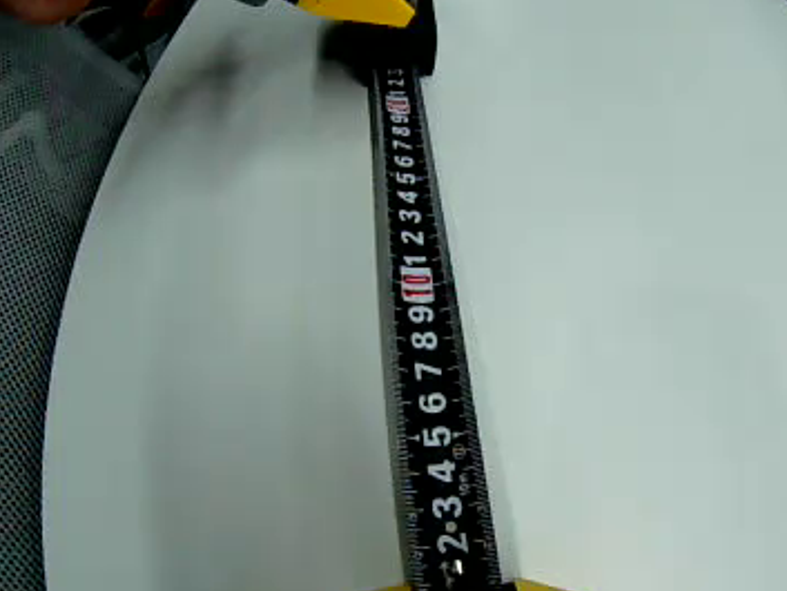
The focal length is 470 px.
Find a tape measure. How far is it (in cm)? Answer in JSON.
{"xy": [438, 453], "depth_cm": 12.0}
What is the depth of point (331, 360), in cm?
15.4
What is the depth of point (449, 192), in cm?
17.8
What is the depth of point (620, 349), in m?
0.150
